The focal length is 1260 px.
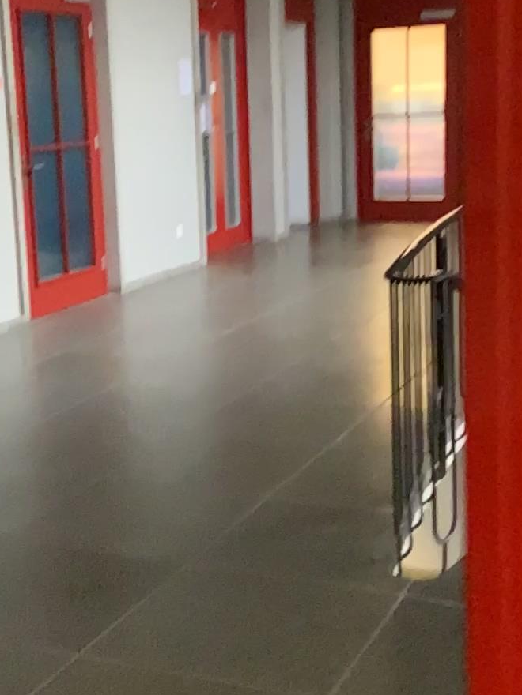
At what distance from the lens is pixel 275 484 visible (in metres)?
4.70

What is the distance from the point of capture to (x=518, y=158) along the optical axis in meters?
0.56

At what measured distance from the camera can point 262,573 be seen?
3.83 meters

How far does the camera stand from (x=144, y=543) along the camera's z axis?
13.5 ft

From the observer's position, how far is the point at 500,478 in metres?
0.61
